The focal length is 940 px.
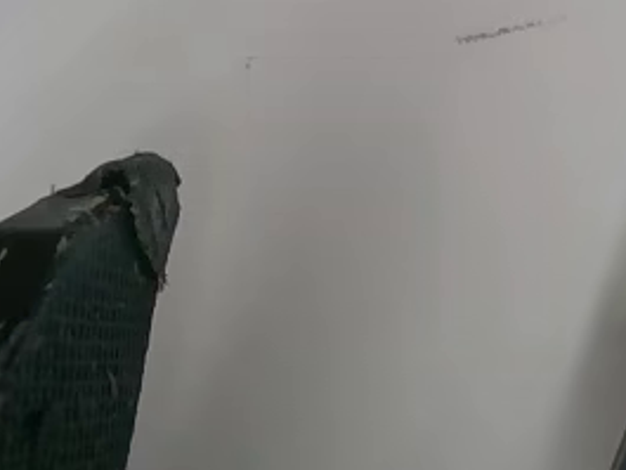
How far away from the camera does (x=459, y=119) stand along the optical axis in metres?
0.142

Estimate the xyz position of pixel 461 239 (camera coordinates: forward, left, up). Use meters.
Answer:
(0.136, -0.022, -0.001)

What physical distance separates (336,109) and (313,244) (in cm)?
2.2

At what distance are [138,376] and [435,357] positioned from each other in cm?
4.7

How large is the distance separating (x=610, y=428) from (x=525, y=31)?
64mm

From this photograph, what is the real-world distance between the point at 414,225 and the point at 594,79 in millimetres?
41

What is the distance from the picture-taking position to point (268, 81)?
139 mm

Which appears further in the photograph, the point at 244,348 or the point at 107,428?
the point at 244,348

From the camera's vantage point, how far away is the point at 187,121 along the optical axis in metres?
0.136

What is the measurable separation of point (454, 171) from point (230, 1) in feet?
0.143

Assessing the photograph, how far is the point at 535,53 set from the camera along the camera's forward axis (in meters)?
0.148

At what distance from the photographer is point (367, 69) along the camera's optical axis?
142 mm

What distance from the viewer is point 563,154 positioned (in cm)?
14.3

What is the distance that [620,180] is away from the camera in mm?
143

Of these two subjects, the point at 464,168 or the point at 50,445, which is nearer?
the point at 50,445

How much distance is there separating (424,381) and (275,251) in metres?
0.027

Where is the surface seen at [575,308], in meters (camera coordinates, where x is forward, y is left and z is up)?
(0.136, -0.038, -0.011)

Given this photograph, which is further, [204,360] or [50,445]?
[204,360]

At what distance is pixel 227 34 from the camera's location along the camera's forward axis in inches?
5.56

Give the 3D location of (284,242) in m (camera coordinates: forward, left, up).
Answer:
(0.132, 0.004, -0.001)

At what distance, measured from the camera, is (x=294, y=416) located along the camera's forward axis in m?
0.124
